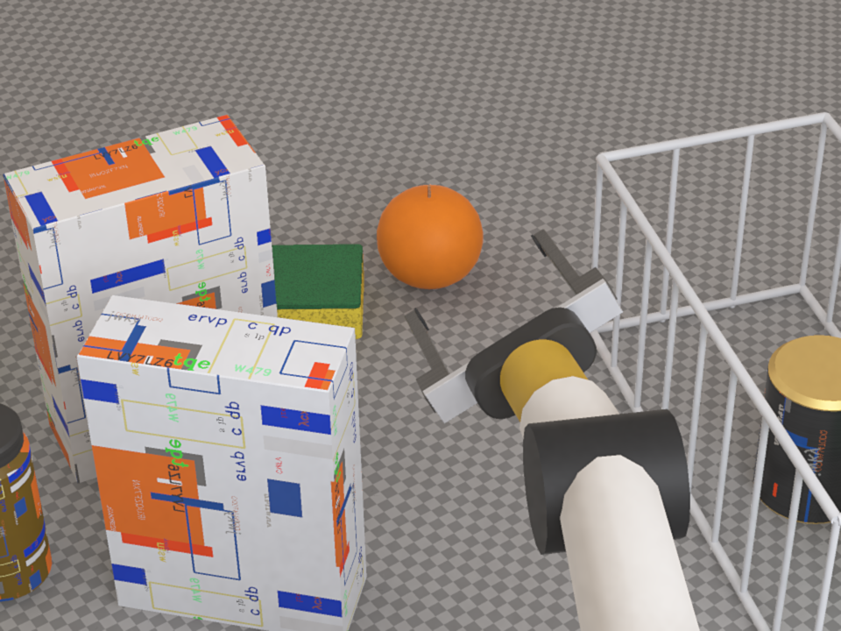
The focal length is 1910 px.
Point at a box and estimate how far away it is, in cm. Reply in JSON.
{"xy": [228, 464], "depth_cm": 113.2}
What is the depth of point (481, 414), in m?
1.376
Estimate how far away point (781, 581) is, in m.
1.157
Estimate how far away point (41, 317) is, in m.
1.260
